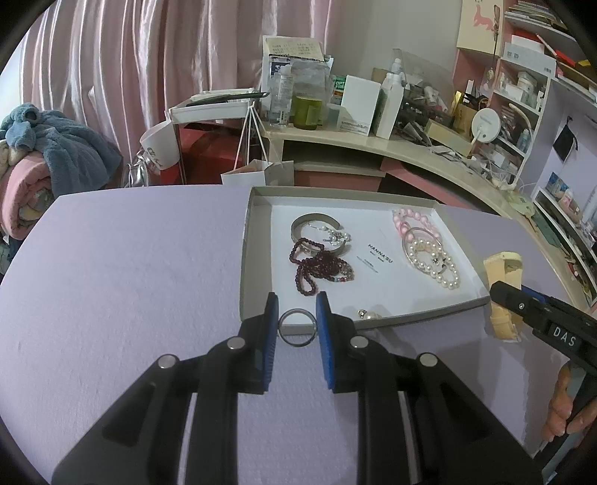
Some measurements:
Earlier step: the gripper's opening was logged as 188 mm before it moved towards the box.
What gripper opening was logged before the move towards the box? 188 mm
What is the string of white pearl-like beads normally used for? Wearing as jewellery
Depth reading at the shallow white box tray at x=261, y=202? Approximately 294 mm.
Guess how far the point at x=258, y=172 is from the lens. I'd say 527 mm.
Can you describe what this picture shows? A black gripper is at a silvery ring-shaped piece in front of a shallow white box of jewellery, with another hand-held gripper on the right and a cluttered desk behind.
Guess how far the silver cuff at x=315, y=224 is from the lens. It's 284 mm away.
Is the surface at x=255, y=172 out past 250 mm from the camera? Yes.
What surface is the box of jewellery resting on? It is resting on a pale purple tabletop.
